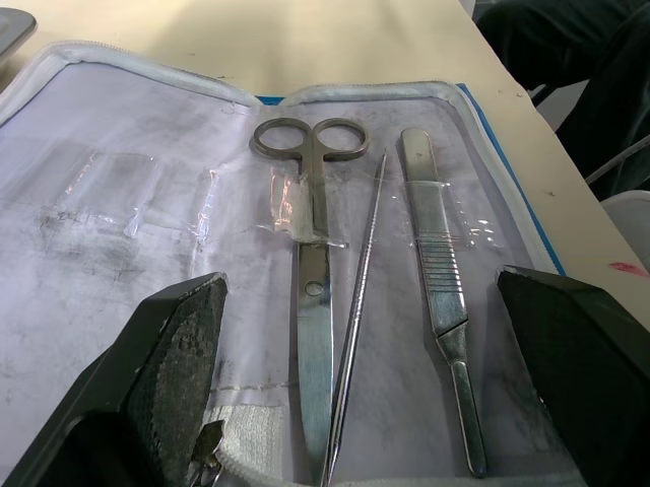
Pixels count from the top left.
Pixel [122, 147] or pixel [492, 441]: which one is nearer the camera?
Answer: Pixel [492, 441]
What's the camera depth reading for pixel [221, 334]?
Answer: 9.7 centimetres
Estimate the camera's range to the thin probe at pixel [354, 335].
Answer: 9.7 centimetres
